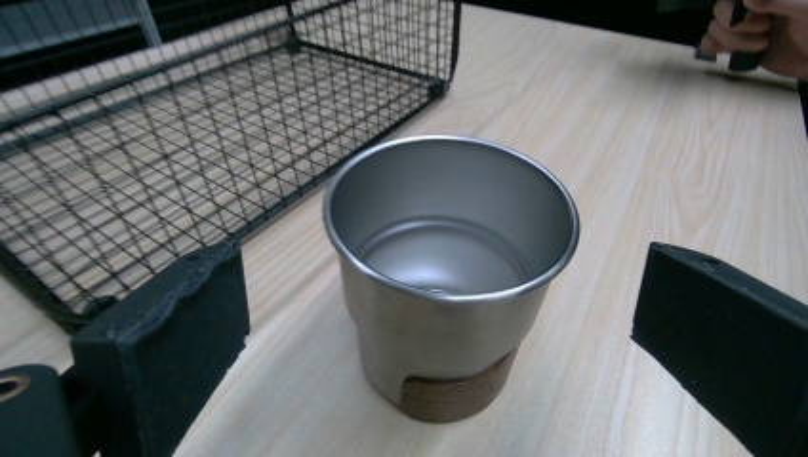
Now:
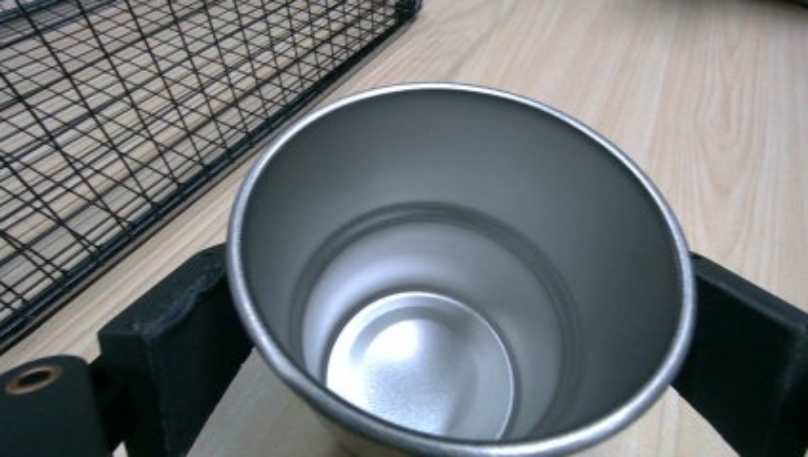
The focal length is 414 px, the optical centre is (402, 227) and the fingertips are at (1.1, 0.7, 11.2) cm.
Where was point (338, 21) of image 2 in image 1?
[384, 99]
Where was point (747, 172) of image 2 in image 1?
[713, 217]
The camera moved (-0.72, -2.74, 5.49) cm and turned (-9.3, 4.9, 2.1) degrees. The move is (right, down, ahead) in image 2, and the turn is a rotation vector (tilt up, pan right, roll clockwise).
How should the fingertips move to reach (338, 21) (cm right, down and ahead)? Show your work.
Same point in image 1: (384, 99)
Lens distortion: small
Without the rotation = (384, 99) rotated by (9.3, -4.9, -2.1) degrees = (339, 21)
Shift in x = 339 - 338 = 1 px, too small to triangulate
Depth ≈ 26.4 cm
Right of the camera = (x - centre x) · depth / focal length = (338 - 402) · 26.4 / 414 = -4.1 cm
Down from the camera = (y - centre y) · depth / focal length = (21 - 227) · 26.4 / 414 = -13.1 cm
Offset = (right, down, depth) - fingertips = (-4.1, -13.1, 26.4) - (1.1, 0.7, 11.2) = (-5.2, -13.8, 15.2) cm
Between the fingers? no
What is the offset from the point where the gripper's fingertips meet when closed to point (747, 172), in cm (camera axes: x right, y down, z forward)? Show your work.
Same point in image 1: (713, 217)
Lens distortion: small
Without the rotation = (713, 217) rotated by (9.3, -4.9, -2.1) degrees = (664, 141)
Shift in x = 664 - 747 = -83 px
Pixels from centre = 664 - 402 = 262 px
Depth = (focal length · move right - pixels from centre · move ahead) / shift = (414 · (-0.72) - 262 · 5.49) / (-83) = (-298.08 - 1438.38) / (-83) = -1736.46 / (-83) = 20.9 cm
Right of the camera ≈ 17.7 cm
Down from the camera ≈ -2.9 cm
Offset = (right, down, depth) - fingertips = (17.7, -2.9, 20.9) - (1.1, 0.7, 11.2) = (16.6, -3.6, 9.7) cm
Between the fingers? no
